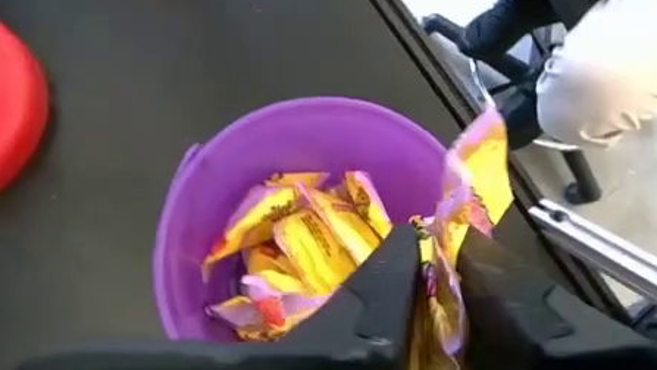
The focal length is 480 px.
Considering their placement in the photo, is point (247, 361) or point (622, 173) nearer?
point (247, 361)

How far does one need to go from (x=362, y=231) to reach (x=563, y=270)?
7.75 inches

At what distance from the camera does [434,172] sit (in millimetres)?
239

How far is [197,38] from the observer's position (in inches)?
13.98

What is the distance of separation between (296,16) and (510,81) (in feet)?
3.403

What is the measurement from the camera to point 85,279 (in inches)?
12.05

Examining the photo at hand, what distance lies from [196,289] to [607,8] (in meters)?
0.683

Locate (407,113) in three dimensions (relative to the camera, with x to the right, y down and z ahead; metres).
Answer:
(0.061, -0.055, 0.361)

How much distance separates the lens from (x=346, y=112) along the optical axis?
9.24 inches

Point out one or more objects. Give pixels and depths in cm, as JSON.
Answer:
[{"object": "purple bucket", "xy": [294, 147], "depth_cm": 25.1}]

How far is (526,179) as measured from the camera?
1.176ft

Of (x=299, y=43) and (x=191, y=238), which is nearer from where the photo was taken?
(x=191, y=238)

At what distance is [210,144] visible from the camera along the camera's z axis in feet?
0.707

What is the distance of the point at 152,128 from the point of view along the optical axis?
0.334 m

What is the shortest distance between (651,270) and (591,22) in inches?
18.53

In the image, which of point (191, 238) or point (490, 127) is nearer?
point (490, 127)

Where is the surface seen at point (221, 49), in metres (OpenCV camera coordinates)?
(-0.079, -0.101, 0.355)

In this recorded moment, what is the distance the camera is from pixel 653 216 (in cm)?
137.9
